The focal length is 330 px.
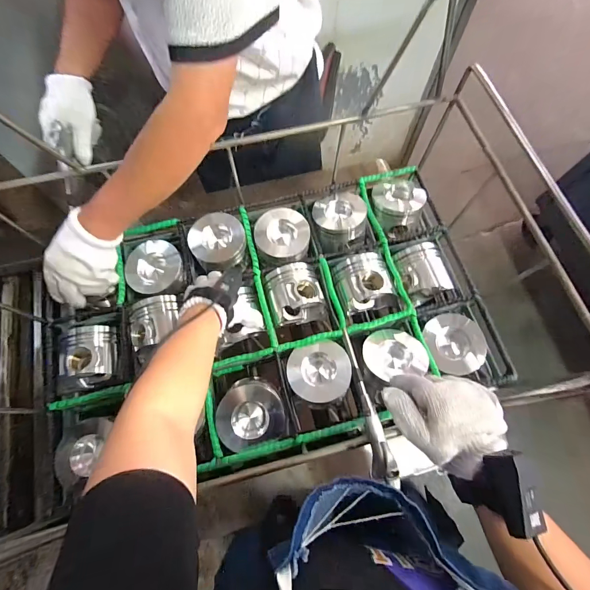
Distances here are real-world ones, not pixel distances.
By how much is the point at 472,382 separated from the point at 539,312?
1243 mm

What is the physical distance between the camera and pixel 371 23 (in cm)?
97.2

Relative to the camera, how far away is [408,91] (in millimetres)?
1157

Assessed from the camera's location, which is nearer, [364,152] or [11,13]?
[11,13]

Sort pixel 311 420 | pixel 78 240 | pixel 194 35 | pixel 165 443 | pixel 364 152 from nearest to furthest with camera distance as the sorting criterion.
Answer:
1. pixel 165 443
2. pixel 194 35
3. pixel 78 240
4. pixel 311 420
5. pixel 364 152

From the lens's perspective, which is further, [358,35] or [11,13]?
[358,35]

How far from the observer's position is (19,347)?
72.9cm

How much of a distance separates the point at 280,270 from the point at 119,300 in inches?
12.01

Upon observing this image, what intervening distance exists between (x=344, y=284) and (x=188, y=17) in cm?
44.6

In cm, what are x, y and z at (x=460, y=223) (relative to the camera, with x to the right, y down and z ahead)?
(79.9, -34.5, 158.1)

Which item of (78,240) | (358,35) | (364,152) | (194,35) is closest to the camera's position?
(194,35)

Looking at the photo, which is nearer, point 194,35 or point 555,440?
point 194,35

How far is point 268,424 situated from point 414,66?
121.4 cm

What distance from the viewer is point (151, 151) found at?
0.427 meters

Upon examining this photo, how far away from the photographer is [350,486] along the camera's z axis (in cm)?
26.2

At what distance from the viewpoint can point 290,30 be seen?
0.531 m

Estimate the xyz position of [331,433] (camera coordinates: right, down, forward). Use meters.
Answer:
(0.059, 0.223, 0.529)

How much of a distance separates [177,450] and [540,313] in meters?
1.531

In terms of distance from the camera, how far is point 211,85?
0.390 metres

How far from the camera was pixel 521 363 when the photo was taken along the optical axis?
150.2cm

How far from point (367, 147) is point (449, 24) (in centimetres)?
97.2

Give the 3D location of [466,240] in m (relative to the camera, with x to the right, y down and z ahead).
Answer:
(0.832, -0.262, 1.585)

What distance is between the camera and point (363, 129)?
51.86 inches
